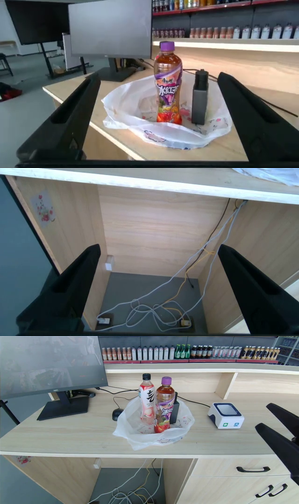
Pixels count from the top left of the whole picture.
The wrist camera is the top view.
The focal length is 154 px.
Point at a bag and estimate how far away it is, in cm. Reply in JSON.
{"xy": [135, 109], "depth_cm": 48.5}
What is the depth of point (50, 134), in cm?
6.8
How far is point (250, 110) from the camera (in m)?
0.09
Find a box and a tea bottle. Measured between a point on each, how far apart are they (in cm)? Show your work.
Box: at (201, 97), depth: about 38.4 cm
Tea bottle: at (168, 86), depth: about 33.2 cm
Difference across the image: about 9.2 cm
Depth difference = 38.4 - 33.2 = 5.2 cm
Straight-line distance = sqrt(difference across the image^2 + depth difference^2) = sqrt(9.2^2 + 5.2^2) = 10.6 cm
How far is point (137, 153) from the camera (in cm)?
33.9
